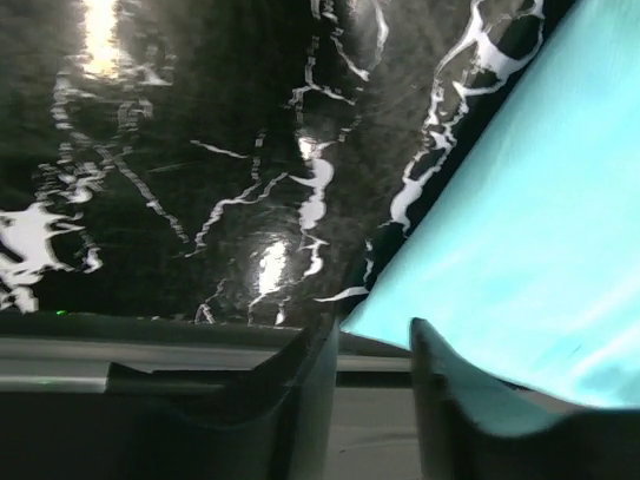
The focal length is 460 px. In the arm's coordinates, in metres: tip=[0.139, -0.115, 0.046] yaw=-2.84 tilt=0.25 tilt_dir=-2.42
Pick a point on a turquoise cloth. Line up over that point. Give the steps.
Turquoise cloth: pixel (580, 262)
Where the gripper would land: (350, 245)
Gap right in the image ~ 0.094 m
Gap up in the image ~ -0.012 m
Image right, in the arm's axes = (cos(yaw), sin(yaw)) = (cos(-2.84), sin(-2.84)) = (-0.955, -0.297)
Image up, in the arm's axes = (-sin(yaw), cos(yaw)) = (0.297, -0.955)
Move = gap right * image right + gap up * image up = 0.094 * (-0.955, -0.297) + (-0.012) * (0.297, -0.955) = (-0.093, -0.016) m
New position = tip + move = (0.139, -0.115) + (-0.093, -0.016) = (0.046, -0.131) m
Length of the move = sqrt((-0.093)**2 + (-0.016)**2) = 0.094 m
Already lined up (within 0.02 m)? 0.094 >= 0.02, so no
